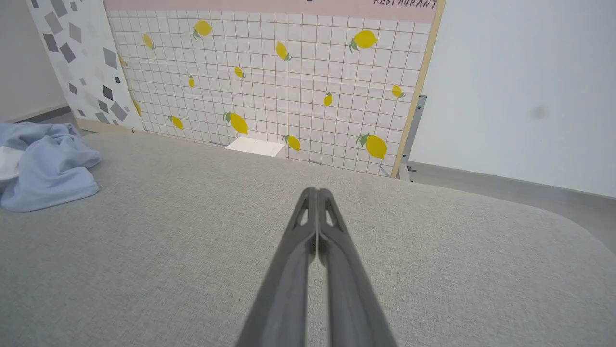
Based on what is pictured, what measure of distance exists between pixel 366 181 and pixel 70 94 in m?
1.711

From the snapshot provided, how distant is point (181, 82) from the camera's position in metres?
1.012

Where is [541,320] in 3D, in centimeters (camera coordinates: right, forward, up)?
(23.1, 22.2, -14.8)

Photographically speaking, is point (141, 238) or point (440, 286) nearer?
point (440, 286)

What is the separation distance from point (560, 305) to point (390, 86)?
2.304 ft

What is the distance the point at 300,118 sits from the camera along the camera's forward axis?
0.944 m

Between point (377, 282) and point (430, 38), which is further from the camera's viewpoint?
point (430, 38)

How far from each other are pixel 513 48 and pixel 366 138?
581 mm

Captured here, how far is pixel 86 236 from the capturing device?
0.916 feet

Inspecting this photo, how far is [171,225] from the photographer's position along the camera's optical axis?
11.80 inches

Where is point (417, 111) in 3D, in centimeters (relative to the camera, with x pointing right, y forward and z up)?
(44.4, 96.4, 24.4)

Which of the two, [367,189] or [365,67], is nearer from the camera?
[367,189]

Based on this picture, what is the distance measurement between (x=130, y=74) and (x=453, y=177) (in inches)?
61.40

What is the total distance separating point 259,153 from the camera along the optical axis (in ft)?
3.122

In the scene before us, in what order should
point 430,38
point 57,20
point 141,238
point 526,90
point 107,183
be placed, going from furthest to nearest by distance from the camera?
point 57,20
point 526,90
point 430,38
point 107,183
point 141,238

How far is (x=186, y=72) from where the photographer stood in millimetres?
983

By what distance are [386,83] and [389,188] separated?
20.27 inches

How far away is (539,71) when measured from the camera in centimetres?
80.0

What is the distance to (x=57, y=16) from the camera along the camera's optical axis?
40.02 inches

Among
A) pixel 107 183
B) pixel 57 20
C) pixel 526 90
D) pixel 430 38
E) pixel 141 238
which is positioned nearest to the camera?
pixel 141 238

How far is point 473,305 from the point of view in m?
0.232

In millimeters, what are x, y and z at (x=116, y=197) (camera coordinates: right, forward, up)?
(-282, 341, -38)

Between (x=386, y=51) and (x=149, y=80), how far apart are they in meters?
1.011
